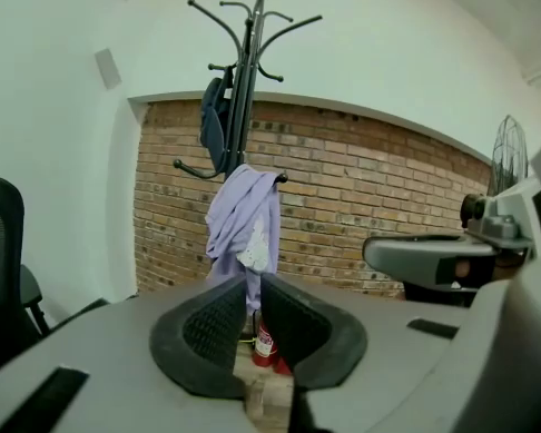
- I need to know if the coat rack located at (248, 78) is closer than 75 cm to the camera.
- yes
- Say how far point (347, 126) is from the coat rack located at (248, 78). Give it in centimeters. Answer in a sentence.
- The actual distance between point (347, 126) and the coat rack located at (248, 78) is close to 60.9 cm.
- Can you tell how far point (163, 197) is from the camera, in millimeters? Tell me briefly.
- Point (163, 197) is at a depth of 833 mm.
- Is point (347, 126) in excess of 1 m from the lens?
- no
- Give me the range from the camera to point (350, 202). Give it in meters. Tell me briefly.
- Point (350, 202) lies at roughly 0.808 m from the camera.
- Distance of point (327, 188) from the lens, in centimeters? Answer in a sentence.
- In this image, the depth of point (327, 188) is roughly 80.1 cm.
